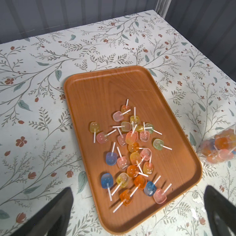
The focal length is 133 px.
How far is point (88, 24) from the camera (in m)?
0.417
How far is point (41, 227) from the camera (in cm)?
6.4
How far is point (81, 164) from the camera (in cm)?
24.1
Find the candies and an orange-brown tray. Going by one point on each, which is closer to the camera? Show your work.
Candies: at (132, 151), depth ≈ 26.9 cm
Orange-brown tray: at (104, 92), depth ≈ 31.8 cm
Compare the depths: 26.9 < 31.8
Closer: candies
